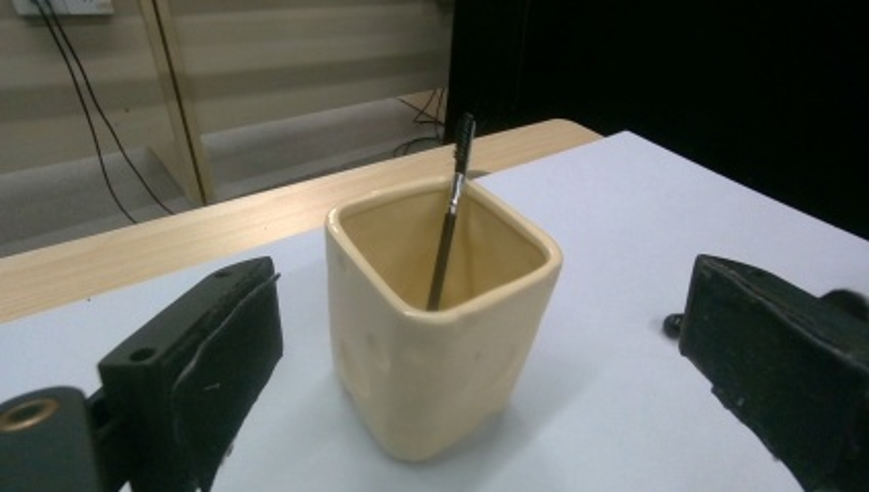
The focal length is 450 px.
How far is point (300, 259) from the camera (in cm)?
32.3
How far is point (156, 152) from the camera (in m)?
1.340
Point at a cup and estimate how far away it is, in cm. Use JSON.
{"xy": [429, 363], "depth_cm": 16.3}
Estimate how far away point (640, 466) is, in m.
0.230
